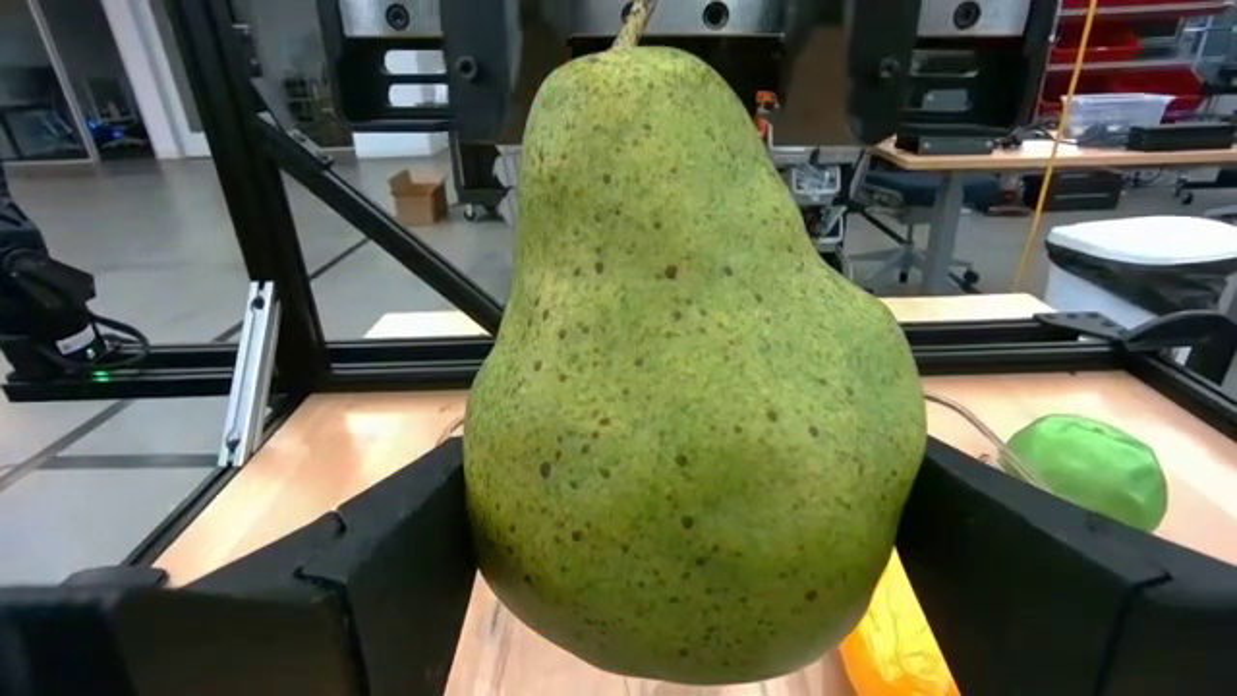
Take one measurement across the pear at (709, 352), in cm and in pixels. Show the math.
True span ≈ 6.0 cm
Edge pixels: (504, 310), (922, 397)
Apparent span = sqrt((922 - 504)^2 + (397 - 310)^2) = 427 px
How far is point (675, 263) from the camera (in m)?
0.078
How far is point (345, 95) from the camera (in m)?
0.164
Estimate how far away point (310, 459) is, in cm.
46.6
